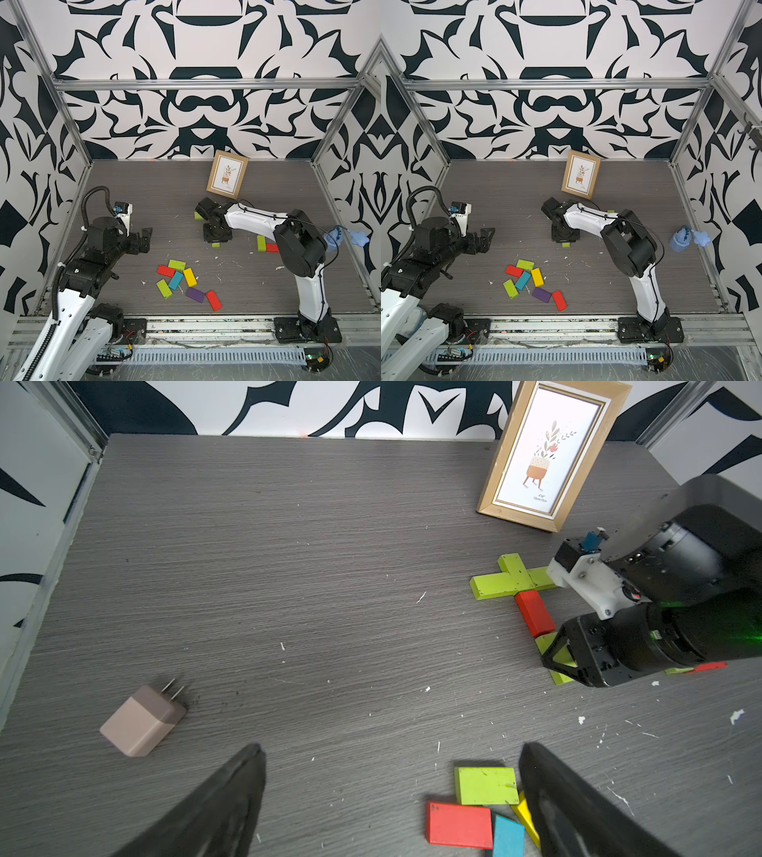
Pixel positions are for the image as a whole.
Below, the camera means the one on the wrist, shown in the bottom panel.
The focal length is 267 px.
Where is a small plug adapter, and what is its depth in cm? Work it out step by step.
Location: (142, 720)
Edges: (130, 697), (167, 734)
Apparent size = sqrt((167 - 130)**2 + (734 - 697)**2) = 52 px
True size ~ 4.6 cm
Depth = focal length * true size / apparent size = 267 * 4.6 / 52 = 23.6 cm
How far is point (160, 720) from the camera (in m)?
0.243
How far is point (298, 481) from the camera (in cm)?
43.8
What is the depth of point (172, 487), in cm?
40.0
